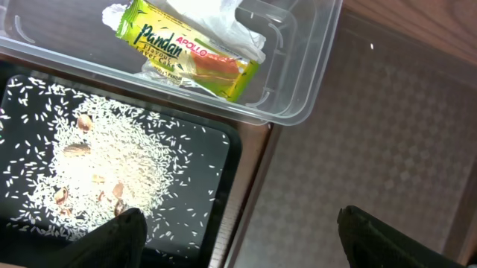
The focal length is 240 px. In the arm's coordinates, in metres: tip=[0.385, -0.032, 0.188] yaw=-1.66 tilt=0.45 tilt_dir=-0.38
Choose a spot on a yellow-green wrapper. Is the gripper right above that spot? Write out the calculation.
Yellow-green wrapper: at (186, 55)
Going straight down, the gripper lands at: (216, 158)
Error right in the picture ~ -0.033 m
Error up in the picture ~ 0.111 m
Picture right, in the arm's axes = (cos(yaw), sin(yaw)) = (cos(-1.66), sin(-1.66)) = (-0.089, -0.996)
Picture up, in the arm's axes = (-sin(yaw), cos(yaw)) = (0.996, -0.089)
Move = error right * picture right + error up * picture up = -0.033 * (-0.089, -0.996) + 0.111 * (0.996, -0.089) = (0.113, 0.023) m
New position = tip + move = (0.385, -0.032) + (0.113, 0.023) = (0.498, -0.009) m
Distance to move = sqrt(0.113**2 + 0.023**2) = 0.115 m
Lined up (within 0.02 m)? 0.115 >= 0.02, so no
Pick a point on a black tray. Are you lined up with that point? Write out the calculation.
Black tray: at (22, 245)
Going straight down, the gripper lands at: (216, 158)
Error right in the picture ~ -0.213 m
Error up in the picture ~ -0.096 m
Picture right, in the arm's axes = (cos(yaw), sin(yaw)) = (cos(-1.66), sin(-1.66)) = (-0.089, -0.996)
Picture up, in the arm's axes = (-sin(yaw), cos(yaw)) = (0.996, -0.089)
Move = error right * picture right + error up * picture up = -0.213 * (-0.089, -0.996) + (-0.096) * (0.996, -0.089) = (-0.077, 0.221) m
New position = tip + move = (0.385, -0.032) + (-0.077, 0.221) = (0.308, 0.189) m
Distance to move = sqrt((-0.077)**2 + 0.221**2) = 0.234 m
Lined up (within 0.02 m)? 0.234 >= 0.02, so no
